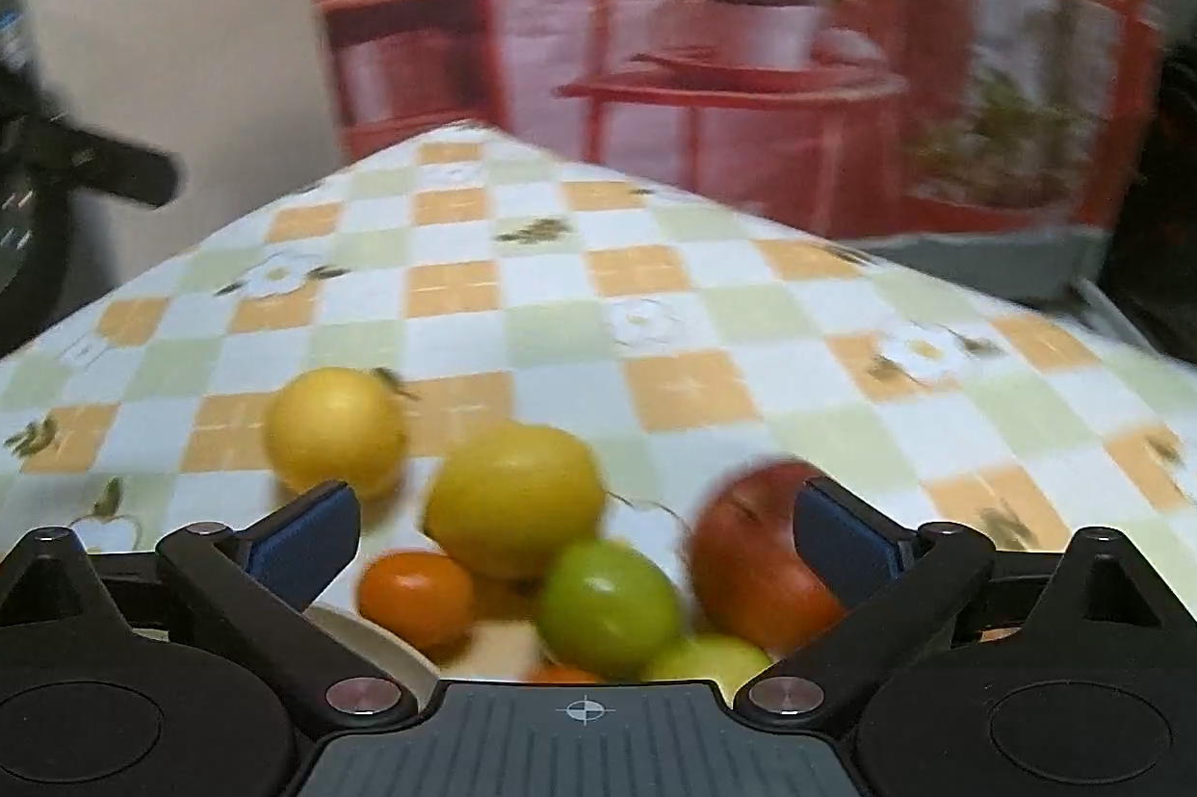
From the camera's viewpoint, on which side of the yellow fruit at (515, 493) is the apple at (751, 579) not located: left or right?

Left

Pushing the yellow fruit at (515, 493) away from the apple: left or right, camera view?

Left

